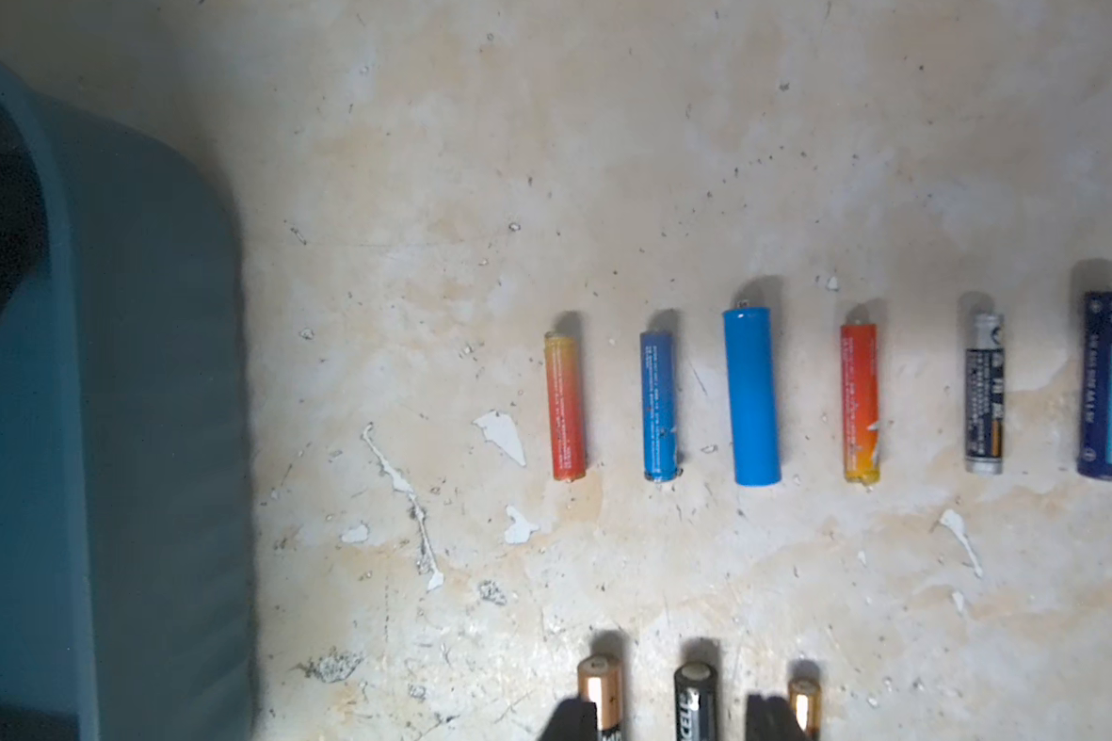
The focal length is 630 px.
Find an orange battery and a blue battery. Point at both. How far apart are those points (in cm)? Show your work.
Orange battery: at (558, 345), depth ≈ 19.4 cm
Blue battery: at (1110, 309), depth ≈ 16.7 cm
Gap across the image ≈ 14.9 cm
Depth gap = 19.4 − 16.7 = 2.7 cm
Total distance = √(gap across the image² + depth gap²) = √(14.9² + 2.7²) = 15.1 cm
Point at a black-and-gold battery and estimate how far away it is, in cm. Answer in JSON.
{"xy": [602, 674], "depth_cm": 19.6}
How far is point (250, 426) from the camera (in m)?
0.223
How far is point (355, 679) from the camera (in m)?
0.223
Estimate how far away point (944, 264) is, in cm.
18.4
